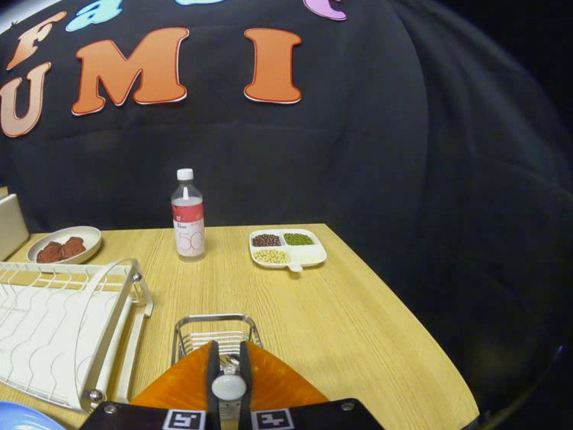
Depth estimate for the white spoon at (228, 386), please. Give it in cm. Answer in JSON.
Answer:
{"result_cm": 7.5}
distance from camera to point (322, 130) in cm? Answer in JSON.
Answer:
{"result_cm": 64.3}
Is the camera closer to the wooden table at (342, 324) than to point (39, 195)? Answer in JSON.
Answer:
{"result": true}
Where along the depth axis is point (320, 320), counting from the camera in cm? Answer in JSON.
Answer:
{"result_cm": 33.1}
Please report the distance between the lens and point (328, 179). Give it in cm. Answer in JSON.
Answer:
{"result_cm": 70.1}
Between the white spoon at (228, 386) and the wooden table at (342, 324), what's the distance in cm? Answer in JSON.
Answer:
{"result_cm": 29.1}
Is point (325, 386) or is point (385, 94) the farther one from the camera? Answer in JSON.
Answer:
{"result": "point (385, 94)"}
